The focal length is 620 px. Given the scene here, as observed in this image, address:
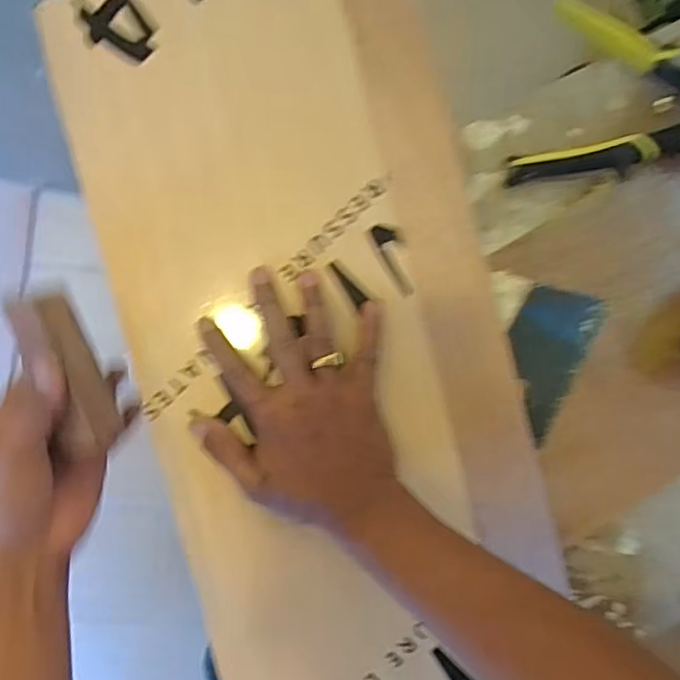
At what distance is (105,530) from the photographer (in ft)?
3.541

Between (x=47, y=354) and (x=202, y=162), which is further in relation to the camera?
(x=202, y=162)

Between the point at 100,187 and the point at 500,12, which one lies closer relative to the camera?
the point at 100,187

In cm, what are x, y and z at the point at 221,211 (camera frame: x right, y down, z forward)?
(-8.5, -9.2, 44.4)

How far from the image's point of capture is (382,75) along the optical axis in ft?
1.484

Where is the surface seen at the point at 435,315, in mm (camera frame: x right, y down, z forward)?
(70, -18, 464)

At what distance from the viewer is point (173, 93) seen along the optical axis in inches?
17.27

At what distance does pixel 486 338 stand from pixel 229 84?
26.1 centimetres

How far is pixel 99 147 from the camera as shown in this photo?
425 mm

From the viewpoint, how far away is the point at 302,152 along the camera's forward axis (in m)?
0.451

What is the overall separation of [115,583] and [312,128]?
3.143ft

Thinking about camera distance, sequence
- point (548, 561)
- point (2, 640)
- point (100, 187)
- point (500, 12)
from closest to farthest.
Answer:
point (2, 640)
point (100, 187)
point (548, 561)
point (500, 12)

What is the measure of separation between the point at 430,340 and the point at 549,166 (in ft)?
0.555

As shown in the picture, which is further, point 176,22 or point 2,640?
point 176,22

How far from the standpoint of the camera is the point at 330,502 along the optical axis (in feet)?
1.345

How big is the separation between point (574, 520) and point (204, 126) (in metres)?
0.412

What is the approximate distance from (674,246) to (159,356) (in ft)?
1.337

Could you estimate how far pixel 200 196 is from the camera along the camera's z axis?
17.34 inches

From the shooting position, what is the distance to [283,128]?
447 millimetres

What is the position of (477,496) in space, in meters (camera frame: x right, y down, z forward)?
(0.102, 0.118, 0.466)

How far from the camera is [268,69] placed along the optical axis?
445mm

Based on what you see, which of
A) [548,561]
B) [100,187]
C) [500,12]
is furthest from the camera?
[500,12]
